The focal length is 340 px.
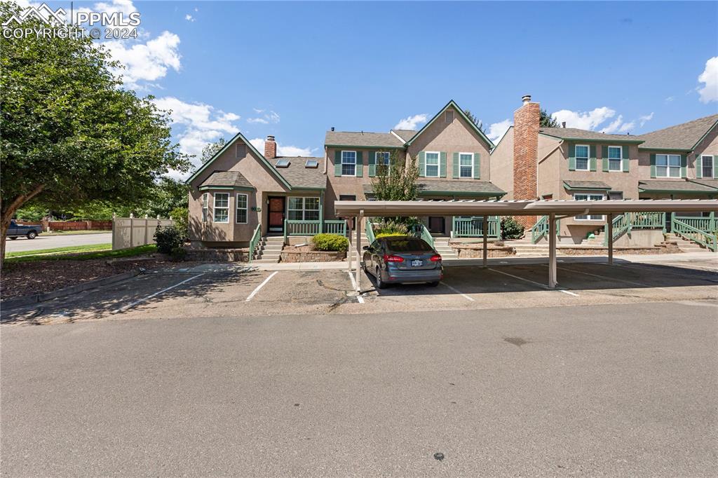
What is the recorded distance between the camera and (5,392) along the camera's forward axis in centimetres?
393

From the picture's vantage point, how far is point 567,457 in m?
2.76

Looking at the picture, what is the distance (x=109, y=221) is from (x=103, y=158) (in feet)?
180

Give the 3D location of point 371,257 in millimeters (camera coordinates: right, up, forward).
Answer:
(431, -653, 11836)

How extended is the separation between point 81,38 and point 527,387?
56.2 feet

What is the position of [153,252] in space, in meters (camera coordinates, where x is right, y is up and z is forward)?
(-11.93, -0.80, 19.59)

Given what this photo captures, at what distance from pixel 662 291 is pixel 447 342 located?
327 inches

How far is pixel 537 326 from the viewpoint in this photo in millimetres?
6461

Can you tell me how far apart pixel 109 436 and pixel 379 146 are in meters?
21.9

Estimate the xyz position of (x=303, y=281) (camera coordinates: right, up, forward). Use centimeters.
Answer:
(-190, -147, 1164)

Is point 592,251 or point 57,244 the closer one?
point 592,251

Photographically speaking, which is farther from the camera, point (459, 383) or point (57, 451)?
point (459, 383)

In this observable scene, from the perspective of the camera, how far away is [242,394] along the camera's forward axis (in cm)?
385

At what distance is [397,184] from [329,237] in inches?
185

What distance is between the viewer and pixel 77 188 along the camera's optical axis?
10.5 metres

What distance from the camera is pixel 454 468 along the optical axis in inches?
104

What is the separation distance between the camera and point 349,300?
29.3ft

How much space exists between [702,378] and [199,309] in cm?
890

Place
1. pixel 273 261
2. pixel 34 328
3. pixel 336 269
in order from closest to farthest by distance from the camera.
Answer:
1. pixel 34 328
2. pixel 336 269
3. pixel 273 261

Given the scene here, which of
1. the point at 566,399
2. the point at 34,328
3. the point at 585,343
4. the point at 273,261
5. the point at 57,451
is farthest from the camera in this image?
the point at 273,261

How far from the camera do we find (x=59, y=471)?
2.62m

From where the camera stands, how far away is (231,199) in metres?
18.4

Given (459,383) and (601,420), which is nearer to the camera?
(601,420)
